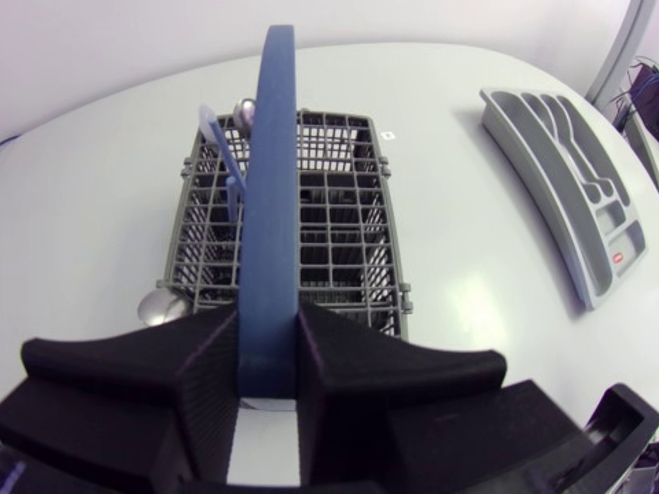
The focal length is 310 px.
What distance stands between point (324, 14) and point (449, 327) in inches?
21.52

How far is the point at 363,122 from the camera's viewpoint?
0.25 meters

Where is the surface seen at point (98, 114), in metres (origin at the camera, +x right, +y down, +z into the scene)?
(-0.399, -0.231, 0.398)

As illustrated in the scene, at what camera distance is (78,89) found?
0.38 metres

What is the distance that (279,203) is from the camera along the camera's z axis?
4.15 inches

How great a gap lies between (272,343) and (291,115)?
0.296 ft

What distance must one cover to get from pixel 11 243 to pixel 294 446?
0.47 meters

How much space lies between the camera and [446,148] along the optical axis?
0.41 m

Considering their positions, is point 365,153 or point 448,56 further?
point 448,56

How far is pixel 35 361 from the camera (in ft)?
0.10

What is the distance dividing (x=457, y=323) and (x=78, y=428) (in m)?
0.33

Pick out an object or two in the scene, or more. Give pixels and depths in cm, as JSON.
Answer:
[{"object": "blue basket handle", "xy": [275, 163], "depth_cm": 11.1}]

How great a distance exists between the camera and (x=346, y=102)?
1.418 ft

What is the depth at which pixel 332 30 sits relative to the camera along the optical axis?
0.50 m

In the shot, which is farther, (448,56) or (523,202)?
(448,56)

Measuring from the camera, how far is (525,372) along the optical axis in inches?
11.09

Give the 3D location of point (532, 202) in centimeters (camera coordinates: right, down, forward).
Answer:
(30.0, -5.7, 38.3)

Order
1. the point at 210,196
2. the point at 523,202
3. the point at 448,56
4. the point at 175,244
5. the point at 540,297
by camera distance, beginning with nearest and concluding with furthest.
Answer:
1. the point at 175,244
2. the point at 210,196
3. the point at 540,297
4. the point at 523,202
5. the point at 448,56
